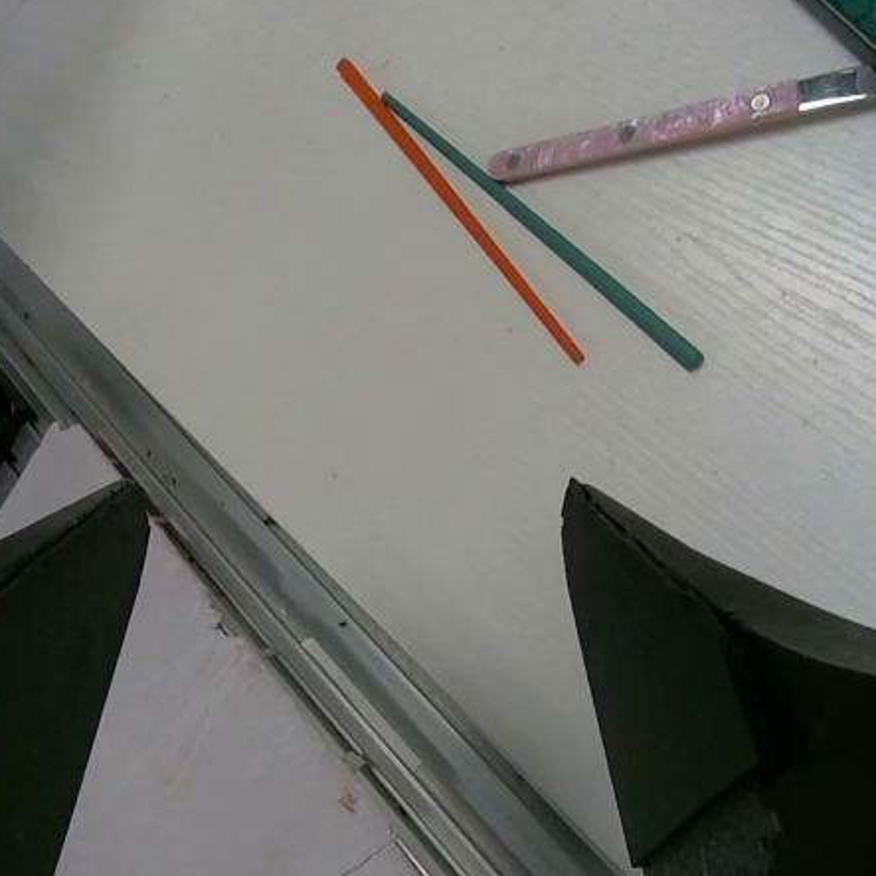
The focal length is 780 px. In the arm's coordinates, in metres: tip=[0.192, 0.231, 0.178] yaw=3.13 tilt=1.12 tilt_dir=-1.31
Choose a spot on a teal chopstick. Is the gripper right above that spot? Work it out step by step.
Teal chopstick: pixel (651, 323)
Spot straight below the gripper: (587, 519)
Offset right in the picture ≈ 0.028 m
Offset up in the picture ≈ 0.071 m
Picture right, in the arm's axes = (cos(yaw), sin(yaw)) = (cos(3.13), sin(3.13)) = (-1.000, 0.012)
Picture up, in the arm's axes = (-sin(yaw), cos(yaw)) = (-0.012, -1.000)
Move = offset right × picture right + offset up × picture up = 0.028 × (-1.000, 0.012) + 0.071 × (-0.012, -1.000) = (-0.029, -0.071) m
New position = tip + move = (0.192, 0.231) + (-0.029, -0.071) = (0.163, 0.160) m
Distance to move = √((-0.029)² + (-0.071)²) = 0.077 m
Lined up (within 0.02 m)? 0.077 ≥ 0.02, so no
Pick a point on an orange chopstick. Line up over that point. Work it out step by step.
Orange chopstick: pixel (349, 70)
Spot straight below the gripper: (587, 519)
Offset right in the picture ≈ -0.102 m
Offset up in the picture ≈ 0.212 m
Picture right, in the arm's axes = (cos(yaw), sin(yaw)) = (cos(3.13), sin(3.13)) = (-1.000, 0.012)
Picture up, in the arm's axes = (-sin(yaw), cos(yaw)) = (-0.012, -1.000)
Move = offset right × picture right + offset up × picture up = -0.102 × (-1.000, 0.012) + 0.212 × (-0.012, -1.000) = (0.099, -0.213) m
New position = tip + move = (0.192, 0.231) + (0.099, -0.213) = (0.291, 0.018) m
Distance to move = √(0.099² + (-0.213)²) = 0.235 m
Lined up before moving (within 0.02 m)? 0.235 ≥ 0.02, so no
